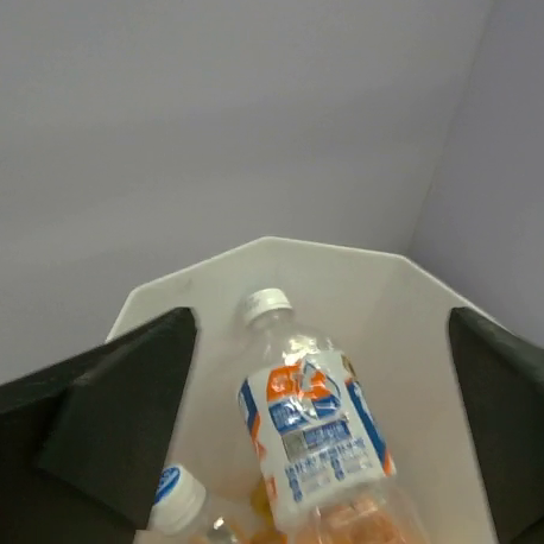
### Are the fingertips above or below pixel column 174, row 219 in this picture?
In the picture, the fingertips are below pixel column 174, row 219.

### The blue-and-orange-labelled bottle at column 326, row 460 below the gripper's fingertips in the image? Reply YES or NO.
YES.

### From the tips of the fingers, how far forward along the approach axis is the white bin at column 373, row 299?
Close to 8.7 cm.

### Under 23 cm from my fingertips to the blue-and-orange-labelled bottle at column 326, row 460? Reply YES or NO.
YES

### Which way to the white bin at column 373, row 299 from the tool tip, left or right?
Right, that's it.

